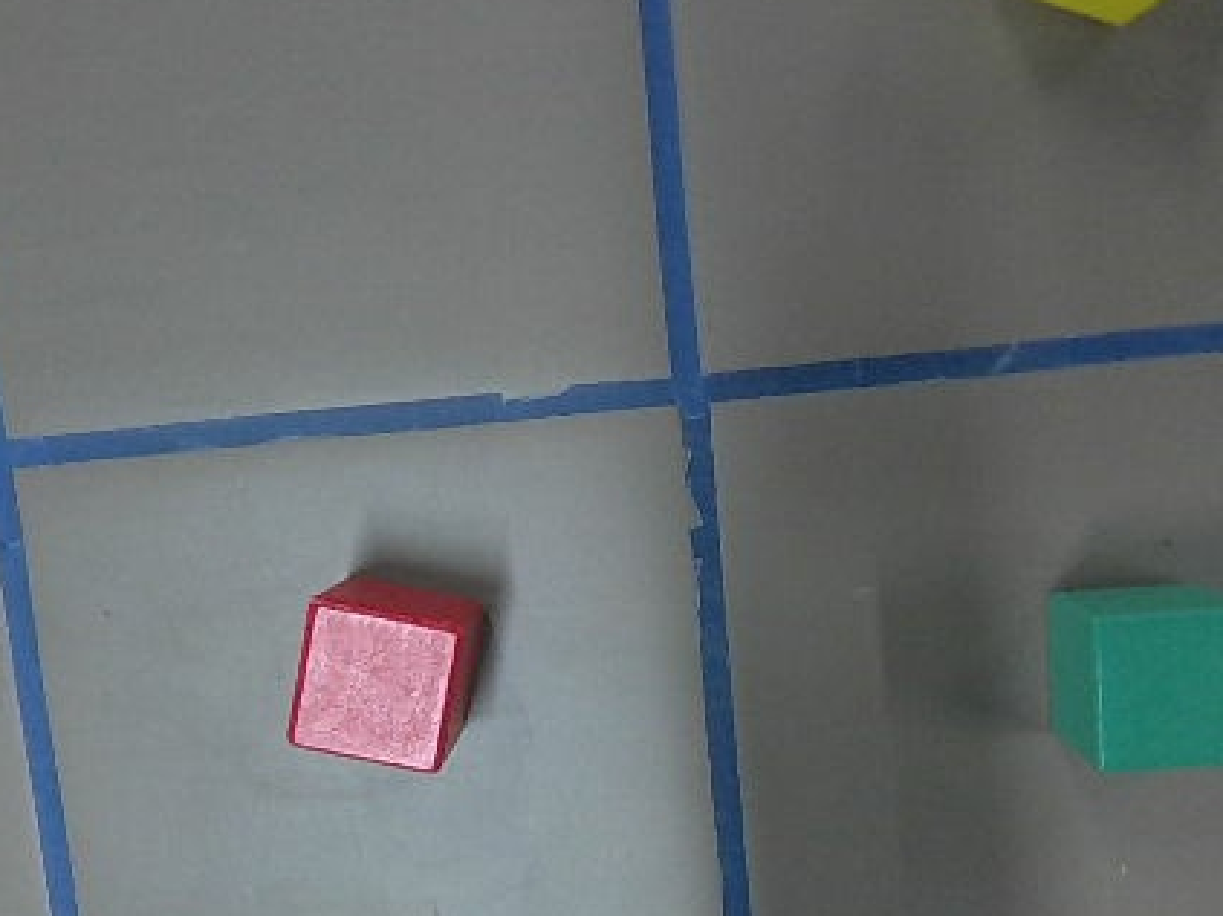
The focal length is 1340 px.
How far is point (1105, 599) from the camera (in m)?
0.435
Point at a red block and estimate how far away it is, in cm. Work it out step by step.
Position in the image: (391, 651)
Opposite edges: (302, 655), (469, 688)
Size in the image = √((469 − 302)² + (688 − 655)²) = 170 px
Real size ≈ 5.3 cm
Distance from the camera = focal length × real size ÷ size in the image = 1340 × 5.3 ÷ 170 = 41.8 cm
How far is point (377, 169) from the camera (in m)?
0.440
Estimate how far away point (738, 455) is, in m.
0.449
